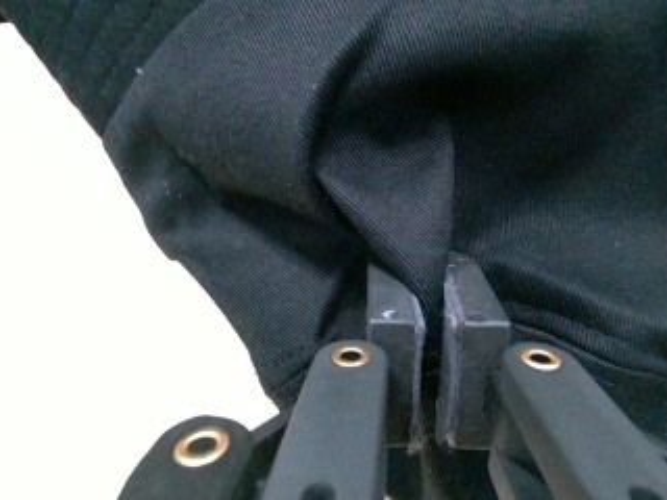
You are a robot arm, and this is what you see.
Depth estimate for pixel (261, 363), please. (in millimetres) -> 100 millimetres
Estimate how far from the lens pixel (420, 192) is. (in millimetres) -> 93 millimetres
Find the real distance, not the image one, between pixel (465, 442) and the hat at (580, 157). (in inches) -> 2.9 inches
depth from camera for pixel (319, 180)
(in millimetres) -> 92 millimetres
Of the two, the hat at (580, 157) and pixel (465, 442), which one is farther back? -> The hat at (580, 157)
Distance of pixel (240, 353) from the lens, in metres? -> 0.198 metres
